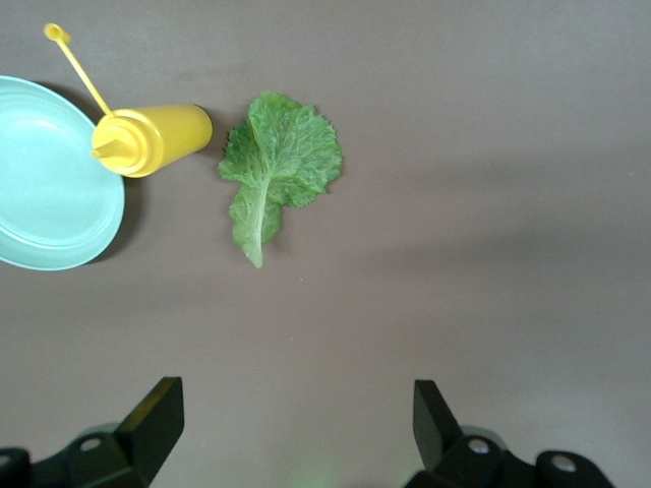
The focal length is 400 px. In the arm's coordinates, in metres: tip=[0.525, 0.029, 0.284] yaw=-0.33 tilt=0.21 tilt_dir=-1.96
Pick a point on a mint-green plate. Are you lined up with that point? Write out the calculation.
Mint-green plate: pixel (62, 200)
Where the gripper would land: (318, 215)
Offset right in the picture: about -0.278 m
Offset up in the picture: about 0.023 m
Picture right, in the arm's axes = (cos(yaw), sin(yaw)) = (cos(-0.33), sin(-0.33)) = (0.946, -0.324)
Picture up, in the arm's axes = (-sin(yaw), cos(yaw)) = (0.324, 0.946)
Move = offset right * picture right + offset up * picture up = -0.278 * (0.946, -0.324) + 0.023 * (0.324, 0.946) = (-0.256, 0.112) m
Target = tip + move = (0.525, 0.029) + (-0.256, 0.112) = (0.269, 0.141) m
Length of the move = sqrt((-0.256)^2 + 0.112^2) = 0.279 m
Lined up (within 0.02 m)? 0.279 >= 0.02, so no
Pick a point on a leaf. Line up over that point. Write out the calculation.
Leaf: pixel (283, 153)
Where the gripper would land: (318, 215)
Offset right in the picture: about -0.033 m
Offset up in the picture: about 0.071 m
Picture right, in the arm's axes = (cos(yaw), sin(yaw)) = (cos(-0.33), sin(-0.33)) = (0.946, -0.324)
Picture up, in the arm's axes = (-sin(yaw), cos(yaw)) = (0.324, 0.946)
Move = offset right * picture right + offset up * picture up = -0.033 * (0.946, -0.324) + 0.071 * (0.324, 0.946) = (-0.008, 0.078) m
Target = tip + move = (0.525, 0.029) + (-0.008, 0.078) = (0.517, 0.107) m
Length of the move = sqrt((-0.008)^2 + 0.078^2) = 0.078 m
Lined up already (within 0.02 m)? 0.078 >= 0.02, so no
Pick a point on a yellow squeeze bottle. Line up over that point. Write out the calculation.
Yellow squeeze bottle: pixel (136, 141)
Where the gripper would land: (318, 215)
Offset right in the picture: about -0.117 m
Offset up in the picture: about 0.093 m
Picture right, in the arm's axes = (cos(yaw), sin(yaw)) = (cos(-0.33), sin(-0.33)) = (0.946, -0.324)
Picture up, in the arm's axes = (-sin(yaw), cos(yaw)) = (0.324, 0.946)
Move = offset right * picture right + offset up * picture up = -0.117 * (0.946, -0.324) + 0.093 * (0.324, 0.946) = (-0.081, 0.126) m
Target = tip + move = (0.525, 0.029) + (-0.081, 0.126) = (0.444, 0.155) m
Length of the move = sqrt((-0.081)^2 + 0.126^2) = 0.150 m
Lined up already (within 0.02 m)? 0.150 >= 0.02, so no
